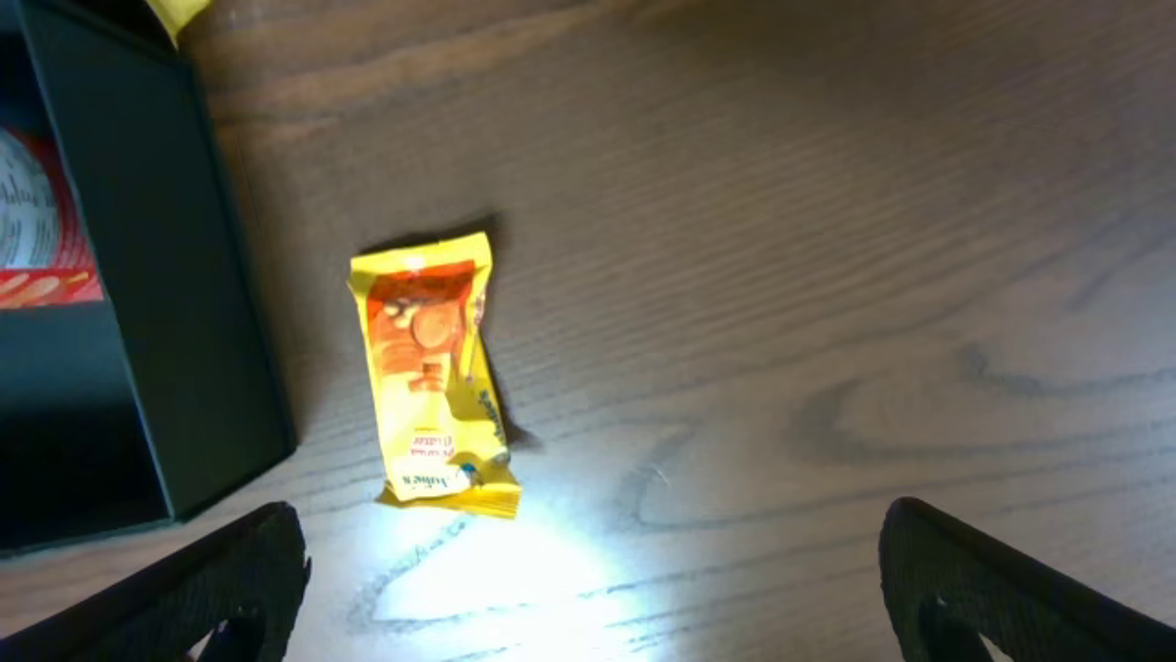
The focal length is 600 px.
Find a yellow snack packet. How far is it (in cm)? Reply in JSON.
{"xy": [418, 285], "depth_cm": 25.0}
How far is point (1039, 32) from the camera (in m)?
0.252
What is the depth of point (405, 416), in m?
0.245
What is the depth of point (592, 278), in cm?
26.8
